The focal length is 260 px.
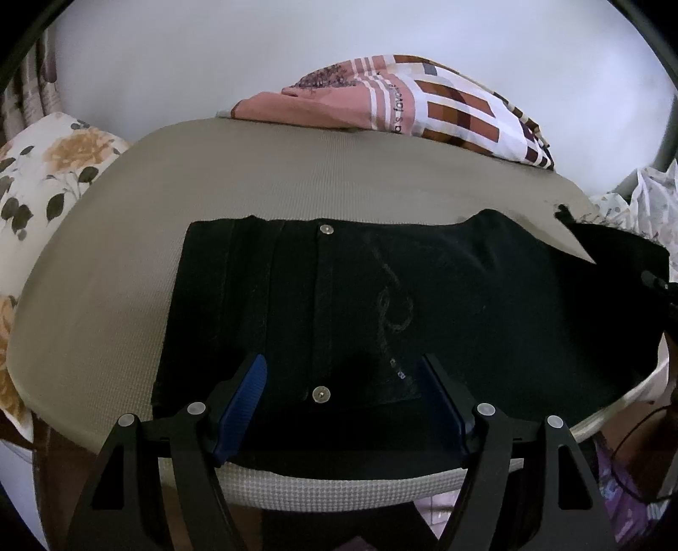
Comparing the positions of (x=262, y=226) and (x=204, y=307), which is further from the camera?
(x=262, y=226)

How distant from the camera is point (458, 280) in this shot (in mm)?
183

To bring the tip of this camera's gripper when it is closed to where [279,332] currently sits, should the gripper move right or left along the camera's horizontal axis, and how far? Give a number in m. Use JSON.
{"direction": "left", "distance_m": 0.034}

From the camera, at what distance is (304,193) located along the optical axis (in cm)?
27.1

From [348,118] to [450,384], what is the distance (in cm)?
41.6

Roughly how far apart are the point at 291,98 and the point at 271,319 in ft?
1.33

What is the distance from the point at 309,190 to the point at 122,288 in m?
0.22

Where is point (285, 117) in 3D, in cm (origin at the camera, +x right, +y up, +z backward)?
(-9.6, 29.9, -38.3)

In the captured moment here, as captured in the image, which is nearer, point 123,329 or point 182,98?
point 123,329

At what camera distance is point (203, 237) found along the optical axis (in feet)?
0.52

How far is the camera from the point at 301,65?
16.81 inches

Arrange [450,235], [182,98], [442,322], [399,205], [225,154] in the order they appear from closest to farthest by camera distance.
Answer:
1. [442,322]
2. [450,235]
3. [399,205]
4. [225,154]
5. [182,98]

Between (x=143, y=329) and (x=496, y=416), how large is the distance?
0.751 ft

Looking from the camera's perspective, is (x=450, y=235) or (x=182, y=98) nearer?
(x=450, y=235)

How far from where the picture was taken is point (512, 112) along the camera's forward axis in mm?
458

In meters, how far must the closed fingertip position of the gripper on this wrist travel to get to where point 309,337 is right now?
0.02

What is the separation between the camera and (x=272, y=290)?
15.3cm

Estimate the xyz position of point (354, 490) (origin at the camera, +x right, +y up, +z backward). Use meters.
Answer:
(0.008, -0.119, -0.119)

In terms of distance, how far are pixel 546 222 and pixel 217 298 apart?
453 millimetres

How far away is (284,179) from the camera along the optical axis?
28.4cm

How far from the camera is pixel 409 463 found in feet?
0.39

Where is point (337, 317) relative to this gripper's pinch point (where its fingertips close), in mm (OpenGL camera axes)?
(-1, 17, -23)

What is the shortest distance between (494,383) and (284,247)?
0.17m

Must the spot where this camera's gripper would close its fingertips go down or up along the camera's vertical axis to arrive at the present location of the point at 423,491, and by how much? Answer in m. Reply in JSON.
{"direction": "down", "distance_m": 0.092}

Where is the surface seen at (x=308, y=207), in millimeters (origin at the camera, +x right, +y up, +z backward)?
(-32, 82, -258)

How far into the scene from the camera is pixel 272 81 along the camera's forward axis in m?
0.45

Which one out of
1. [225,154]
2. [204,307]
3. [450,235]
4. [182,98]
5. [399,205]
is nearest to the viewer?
[204,307]
